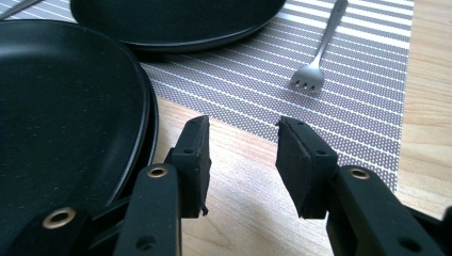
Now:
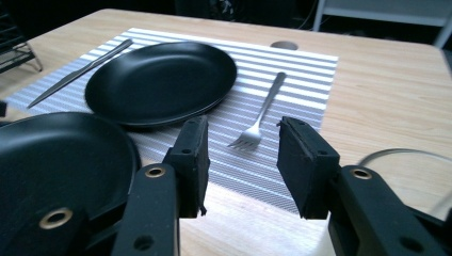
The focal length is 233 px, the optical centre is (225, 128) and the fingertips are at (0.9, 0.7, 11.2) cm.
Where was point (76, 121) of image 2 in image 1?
[54, 33]
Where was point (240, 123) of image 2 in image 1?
[291, 58]
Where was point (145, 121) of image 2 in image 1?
[157, 42]
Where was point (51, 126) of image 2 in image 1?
[17, 39]
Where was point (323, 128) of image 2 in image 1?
[410, 73]
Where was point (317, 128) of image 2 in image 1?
[401, 73]
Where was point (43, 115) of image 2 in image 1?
[3, 21]
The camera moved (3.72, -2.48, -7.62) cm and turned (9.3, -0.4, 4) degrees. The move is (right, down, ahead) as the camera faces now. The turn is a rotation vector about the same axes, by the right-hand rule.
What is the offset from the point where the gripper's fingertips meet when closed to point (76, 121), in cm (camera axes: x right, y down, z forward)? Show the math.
In image 1: (54, 33)
Lens distortion: small
Without the rotation = (54, 33) rotated by (-9.3, 0.4, -4) degrees = (60, 86)
Parallax in y = 86 − 121 = -35 px
Pixels from centre = 86 − 128 = -42 px
Depth = (focal length × move down − pixels from centre × move ahead) / parallax = (233 × (-2.48) − (-42) × (-7.62)) / (-35) = (-577.84 − 320.04) / (-35) = -897.88 / (-35) = 25.7 cm
Right of the camera ≈ -16.7 cm
Down from the camera ≈ -0.8 cm
From the fingertips = (right, down, depth) − fingertips = (-16.7, -0.8, 25.7) − (0.9, 0.7, 11.2) = (-17.6, -1.5, 14.5) cm
Between the fingers? no
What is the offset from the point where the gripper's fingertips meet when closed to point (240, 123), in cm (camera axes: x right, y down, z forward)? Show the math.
In image 1: (291, 58)
Lens distortion: small
Without the rotation = (291, 58) rotated by (-9.3, 0.4, -4) degrees = (287, 93)
Parallax in x = 287 − 240 = 47 px
Pixels from centre = 287 − 225 = 62 px
Depth = (focal length × move right − pixels from centre × move ahead) / parallax = (233 × 3.72 − 62 × (-7.62)) / 47 = (866.76 − (-472.44)) / 47 = 1339.2 / 47 = 28.5 cm
Right of the camera = (x − centre x) × depth / focal length = (240 − 225) × 28.5 / 233 = 1.8 cm
Down from the camera = (y − centre y) × depth / focal length = (123 − 128) × 28.5 / 233 = -0.6 cm
From the fingertips = (right, down, depth) − fingertips = (1.8, -0.6, 28.5) − (0.9, 0.7, 11.2) = (0.9, -1.3, 17.3) cm
Between the fingers? no
